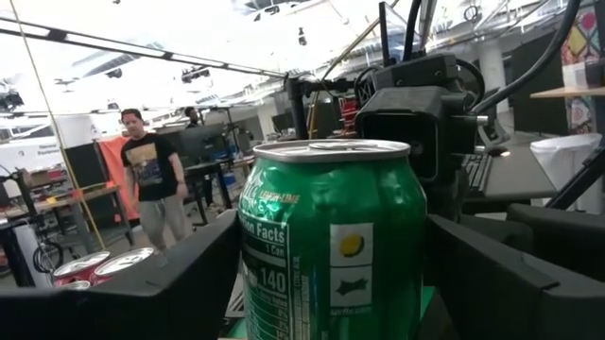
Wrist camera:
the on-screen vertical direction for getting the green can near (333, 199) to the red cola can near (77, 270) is down
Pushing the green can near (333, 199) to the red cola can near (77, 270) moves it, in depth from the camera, farther
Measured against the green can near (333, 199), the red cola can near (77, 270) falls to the left in the image.
